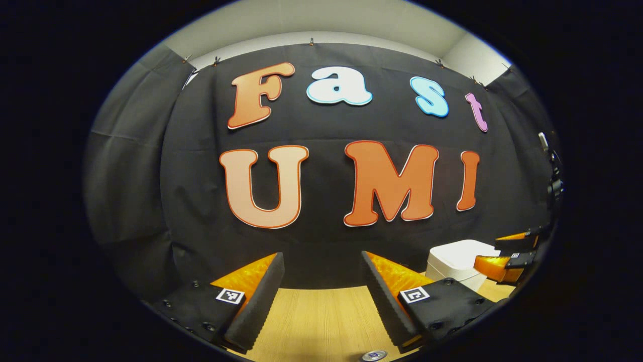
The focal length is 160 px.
The camera is separated from point (x=227, y=108) by 0.275 metres.
Point (x=371, y=166) lies at roughly 0.263 metres from the camera.
Judging by eye, point (x=334, y=217) is 0.285 metres from the camera.
From the viewpoint of this photo, point (x=440, y=124) is 0.245 metres away.
Looking at point (x=222, y=229) and point (x=336, y=108), the one further back is point (x=222, y=229).
The camera sees point (x=280, y=168) at a depth of 0.278 metres.
As the crow flies, point (x=227, y=108) to point (x=222, y=229) is 0.311 metres.
